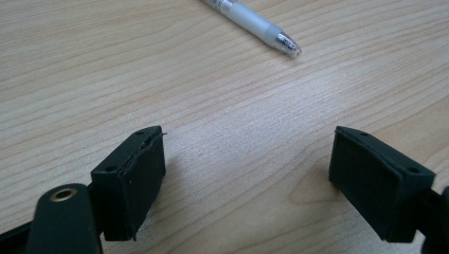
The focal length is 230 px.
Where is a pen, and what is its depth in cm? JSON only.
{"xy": [253, 23], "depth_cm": 14.0}
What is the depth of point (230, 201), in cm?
9.9
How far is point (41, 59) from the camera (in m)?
0.14
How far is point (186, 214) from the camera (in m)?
0.10
